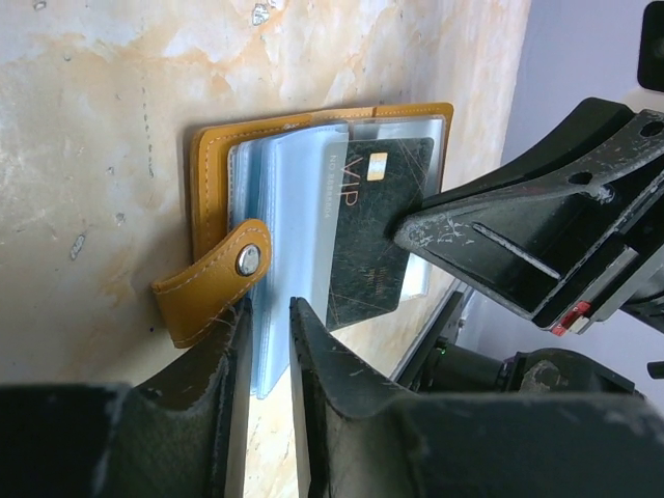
[request] Still short of the dark credit card located at (372, 229) after the jaws advance 10 cm straight ahead?
[reply] no
[request] Compared with the jaws, is the dark credit card located at (372, 229) on the left or the right?
[reply] right
